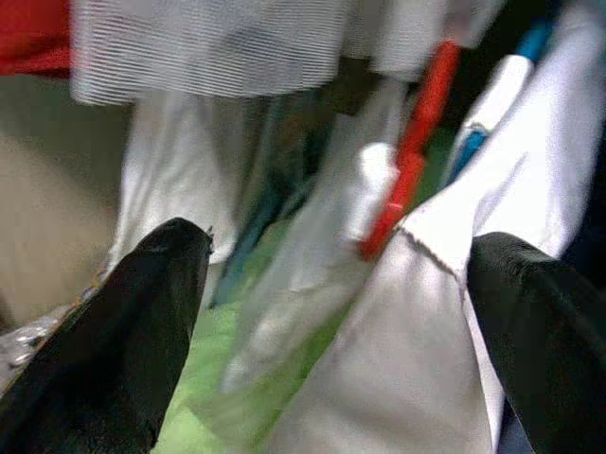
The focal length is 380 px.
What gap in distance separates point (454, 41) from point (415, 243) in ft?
0.268

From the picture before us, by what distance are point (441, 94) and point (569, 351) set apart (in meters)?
0.096

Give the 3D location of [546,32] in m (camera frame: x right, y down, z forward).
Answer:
(0.095, -0.075, 0.148)

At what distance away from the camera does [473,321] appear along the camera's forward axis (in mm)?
99

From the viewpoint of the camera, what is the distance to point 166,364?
75 millimetres

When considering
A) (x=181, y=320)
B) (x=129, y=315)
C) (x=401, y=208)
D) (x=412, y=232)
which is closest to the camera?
(x=129, y=315)

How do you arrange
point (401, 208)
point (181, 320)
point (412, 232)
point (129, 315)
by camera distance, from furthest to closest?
point (401, 208) > point (412, 232) > point (181, 320) > point (129, 315)

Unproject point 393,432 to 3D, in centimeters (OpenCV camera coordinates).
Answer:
(2.9, 6.5, 12.0)

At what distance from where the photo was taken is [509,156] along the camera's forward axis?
121mm

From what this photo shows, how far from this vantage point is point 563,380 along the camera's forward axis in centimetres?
6.5

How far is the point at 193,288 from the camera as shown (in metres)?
0.091

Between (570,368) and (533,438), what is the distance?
0.022m

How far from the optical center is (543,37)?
147 millimetres

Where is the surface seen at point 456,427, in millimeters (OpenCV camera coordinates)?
(44, 57, 109)

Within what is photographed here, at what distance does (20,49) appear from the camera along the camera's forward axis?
0.135 metres

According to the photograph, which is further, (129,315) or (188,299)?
(188,299)

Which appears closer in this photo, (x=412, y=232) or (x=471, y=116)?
(x=412, y=232)

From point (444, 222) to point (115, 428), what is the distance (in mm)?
86

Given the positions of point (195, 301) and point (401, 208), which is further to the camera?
point (401, 208)

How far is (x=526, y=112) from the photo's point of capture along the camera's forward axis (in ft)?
0.425

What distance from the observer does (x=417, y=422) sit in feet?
0.375

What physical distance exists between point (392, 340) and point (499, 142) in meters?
0.071
